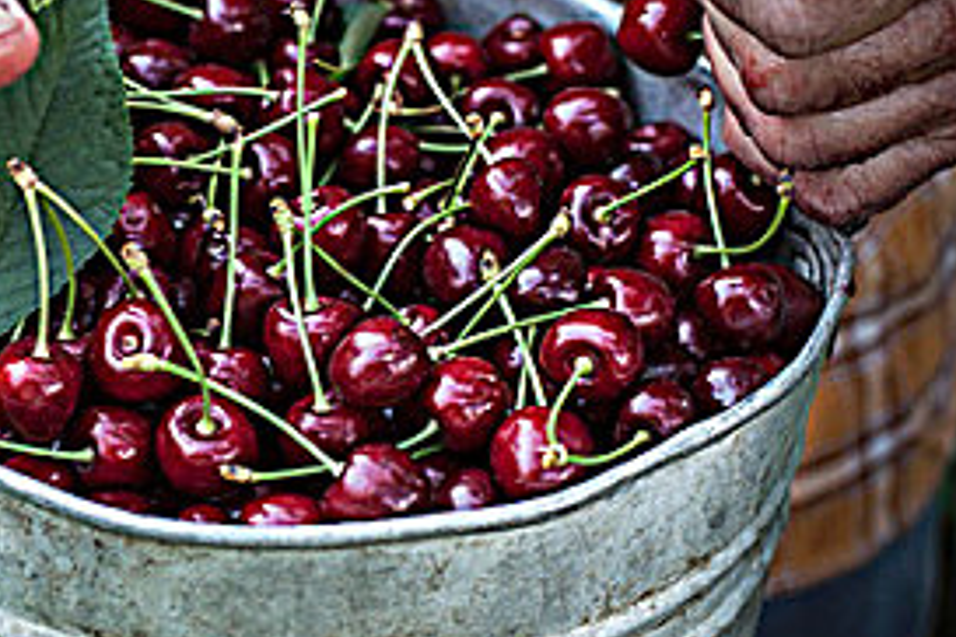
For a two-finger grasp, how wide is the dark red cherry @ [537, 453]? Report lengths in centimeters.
2.5 cm
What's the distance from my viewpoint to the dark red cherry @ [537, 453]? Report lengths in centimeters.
66.1 cm
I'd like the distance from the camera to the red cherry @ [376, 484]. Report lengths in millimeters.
660 mm
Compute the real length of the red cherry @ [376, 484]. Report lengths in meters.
0.024 m
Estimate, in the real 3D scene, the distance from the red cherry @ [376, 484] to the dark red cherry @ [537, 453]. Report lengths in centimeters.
3.9 cm
